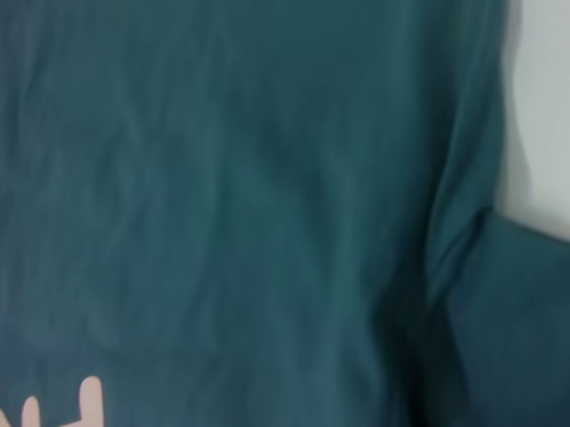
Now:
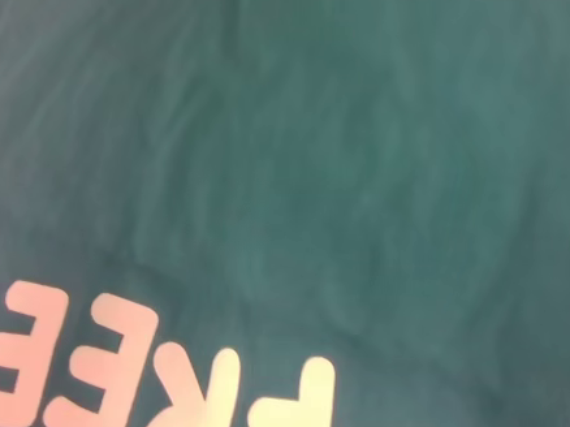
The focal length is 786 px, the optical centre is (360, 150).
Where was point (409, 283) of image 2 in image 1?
[147, 287]
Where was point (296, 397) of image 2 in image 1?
[79, 417]
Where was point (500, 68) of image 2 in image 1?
[194, 85]
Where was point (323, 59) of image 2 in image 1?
[76, 132]
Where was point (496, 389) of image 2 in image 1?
[213, 349]
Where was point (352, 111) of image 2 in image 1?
[98, 165]
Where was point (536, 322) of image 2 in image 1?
[235, 280]
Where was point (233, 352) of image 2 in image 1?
[33, 397]
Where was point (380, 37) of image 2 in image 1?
[112, 97]
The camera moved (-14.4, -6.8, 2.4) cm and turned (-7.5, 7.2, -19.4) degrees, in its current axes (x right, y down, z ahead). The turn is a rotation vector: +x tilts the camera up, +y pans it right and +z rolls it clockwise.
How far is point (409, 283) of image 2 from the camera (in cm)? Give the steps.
Same point in image 1: (147, 287)
Lens distortion: small
Without the rotation = (147, 287) rotated by (7.5, -7.2, 19.4) degrees = (23, 90)
Shift in x = 23 − 409 = -386 px
Pixels from centre = 23 − 360 = -337 px
Depth = (focal length × move right − pixels from centre × move ahead) ÷ shift = (786 × (-14.4) − (-337) × 2.4) ÷ (-386) = (-11318.4 − (-808.8)) ÷ (-386) = -10509.6 ÷ (-386) = 27.2 cm
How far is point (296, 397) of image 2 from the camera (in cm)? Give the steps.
Same point in image 1: (79, 417)
Lens distortion: small
Without the rotation = (79, 417) rotated by (7.5, -7.2, 19.4) degrees = (-87, 194)
Shift in x = -87 − 296 = -383 px
Pixels from centre = -87 − 360 = -447 px
Depth = (focal length × move right − pixels from centre × move ahead) ÷ shift = (786 × (-14.4) − (-447) × 2.4) ÷ (-383) = (-11318.4 − (-1072.8)) ÷ (-383) = -10245.6 ÷ (-383) = 26.8 cm
